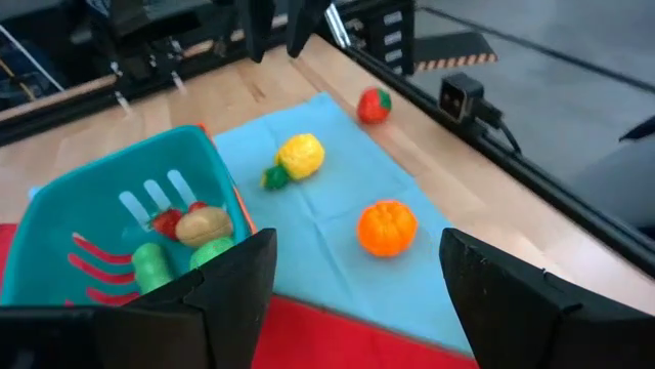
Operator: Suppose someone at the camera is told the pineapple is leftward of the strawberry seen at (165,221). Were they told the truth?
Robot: No.
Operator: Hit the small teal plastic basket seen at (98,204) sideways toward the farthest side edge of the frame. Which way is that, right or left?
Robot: Right.
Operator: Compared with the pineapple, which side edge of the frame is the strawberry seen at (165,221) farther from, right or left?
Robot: Right.
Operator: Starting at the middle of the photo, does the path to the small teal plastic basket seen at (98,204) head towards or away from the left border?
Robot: Towards.
